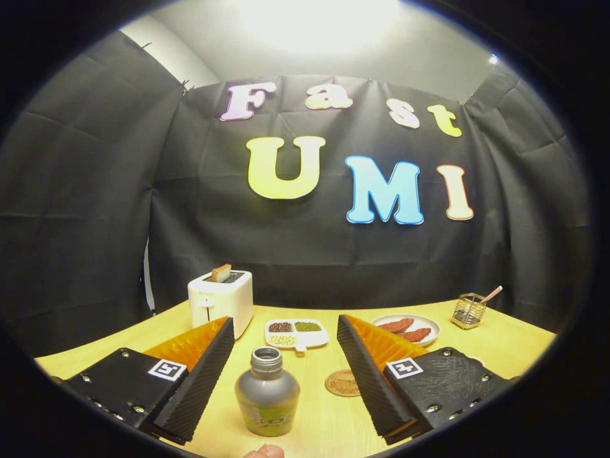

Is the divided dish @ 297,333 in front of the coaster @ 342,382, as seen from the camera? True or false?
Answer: False.
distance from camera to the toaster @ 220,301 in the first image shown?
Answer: 34.9 centimeters.
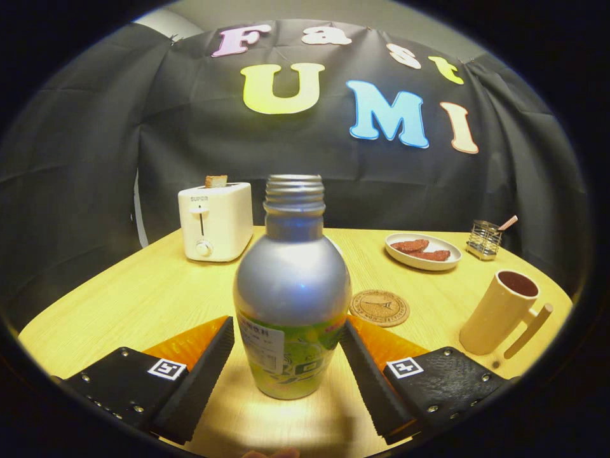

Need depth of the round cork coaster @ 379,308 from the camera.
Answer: 23.8 centimeters.
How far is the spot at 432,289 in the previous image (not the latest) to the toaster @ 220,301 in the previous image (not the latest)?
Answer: 80.8 centimeters.
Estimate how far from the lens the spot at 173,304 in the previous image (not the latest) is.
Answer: 67.0 centimeters.
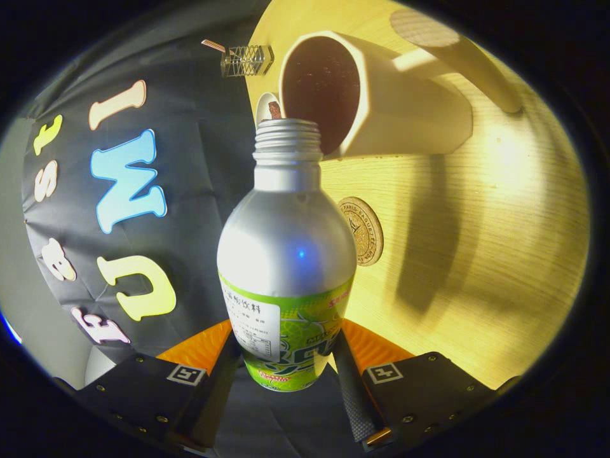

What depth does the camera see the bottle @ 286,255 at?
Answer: 7.1 centimeters.
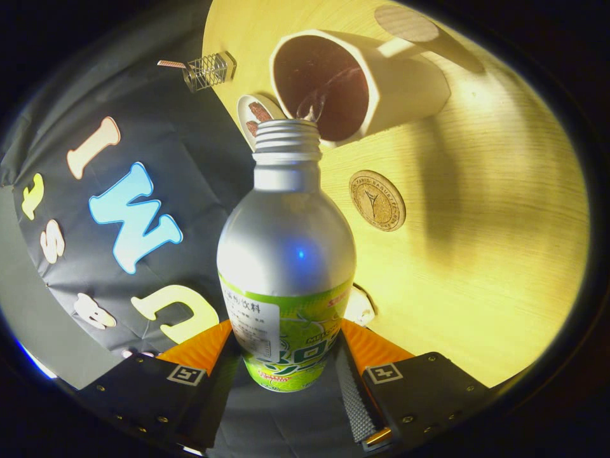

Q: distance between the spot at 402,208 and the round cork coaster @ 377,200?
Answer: 4.0 centimeters.
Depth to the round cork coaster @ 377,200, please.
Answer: 26.3 centimeters.
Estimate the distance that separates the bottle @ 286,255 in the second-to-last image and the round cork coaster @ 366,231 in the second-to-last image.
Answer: 19.2 centimeters.
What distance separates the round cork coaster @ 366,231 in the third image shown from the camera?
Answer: 24.5 centimeters.
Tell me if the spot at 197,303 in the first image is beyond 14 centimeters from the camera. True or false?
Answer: True.
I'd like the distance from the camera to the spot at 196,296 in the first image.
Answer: 34.3 centimeters.
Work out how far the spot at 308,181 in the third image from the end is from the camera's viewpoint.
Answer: 8.6 centimeters.
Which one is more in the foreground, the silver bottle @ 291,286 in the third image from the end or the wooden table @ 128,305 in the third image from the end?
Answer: The silver bottle.
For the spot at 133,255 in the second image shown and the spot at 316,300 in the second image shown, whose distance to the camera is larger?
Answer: The spot at 133,255 in the second image shown.
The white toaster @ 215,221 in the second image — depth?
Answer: 31.7 centimeters.
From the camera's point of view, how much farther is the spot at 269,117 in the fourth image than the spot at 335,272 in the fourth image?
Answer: 24.6 centimeters.
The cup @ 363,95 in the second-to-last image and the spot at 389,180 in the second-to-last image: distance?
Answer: 16.8 centimeters.
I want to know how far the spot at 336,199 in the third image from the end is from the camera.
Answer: 68.7 centimeters.
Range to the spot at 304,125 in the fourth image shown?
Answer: 7.4 centimeters.
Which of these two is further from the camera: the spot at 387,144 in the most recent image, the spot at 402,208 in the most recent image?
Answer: The spot at 402,208 in the most recent image.
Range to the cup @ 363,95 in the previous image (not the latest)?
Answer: 4.4 centimeters.
